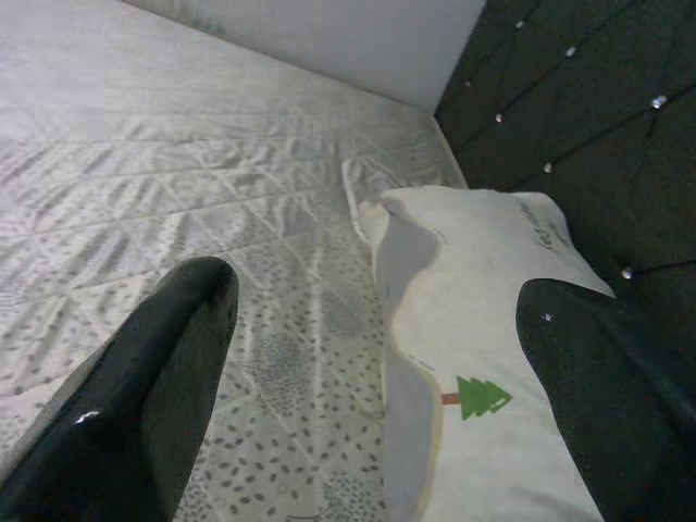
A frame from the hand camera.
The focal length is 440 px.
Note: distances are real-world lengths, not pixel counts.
How far are the spot at pixel (434,471) and the spot at pixel (536,401) from each other? A rough figure will do.
10 cm
Quick one: depth of the spot at pixel (50,212)? A rough figure will do.
53 cm
Is the spot at pixel (517,76) nearer the camera than the spot at pixel (637,114), or is it the reverse?
the spot at pixel (637,114)
